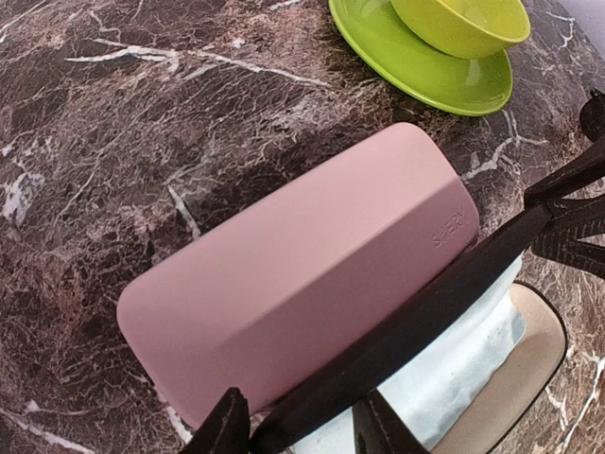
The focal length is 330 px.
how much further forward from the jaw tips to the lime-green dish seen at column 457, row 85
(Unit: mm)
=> 153mm
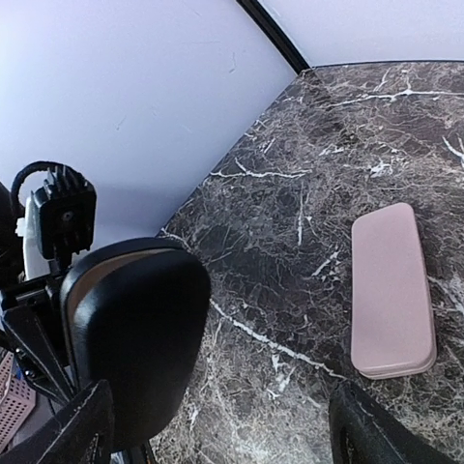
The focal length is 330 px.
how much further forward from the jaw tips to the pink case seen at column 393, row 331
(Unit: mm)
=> 112mm
